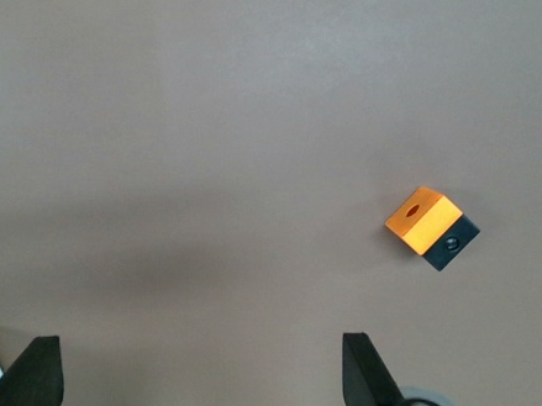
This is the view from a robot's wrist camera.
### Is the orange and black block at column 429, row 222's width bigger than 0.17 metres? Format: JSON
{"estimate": false}

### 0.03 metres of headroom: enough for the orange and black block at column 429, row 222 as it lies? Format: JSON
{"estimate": false}

